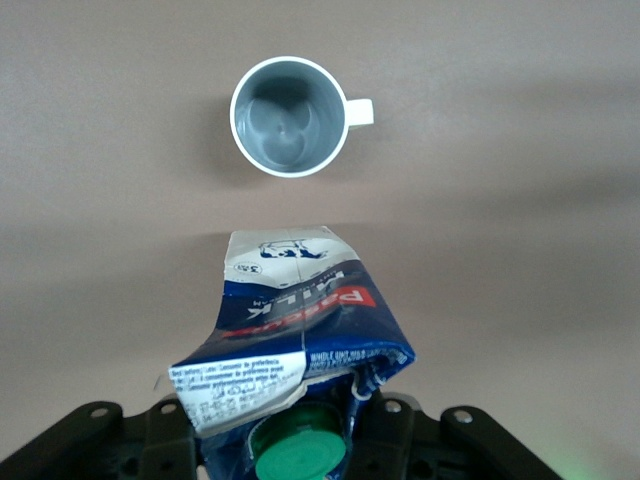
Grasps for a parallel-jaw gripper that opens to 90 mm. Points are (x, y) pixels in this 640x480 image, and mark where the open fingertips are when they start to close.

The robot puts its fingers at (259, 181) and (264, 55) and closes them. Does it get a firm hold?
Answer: Yes

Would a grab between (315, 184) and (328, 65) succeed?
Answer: Yes

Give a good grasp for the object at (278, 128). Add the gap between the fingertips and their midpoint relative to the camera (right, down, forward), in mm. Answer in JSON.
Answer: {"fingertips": [[306, 184], [318, 63]], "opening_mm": 90, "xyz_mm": [-8, -90, 294]}

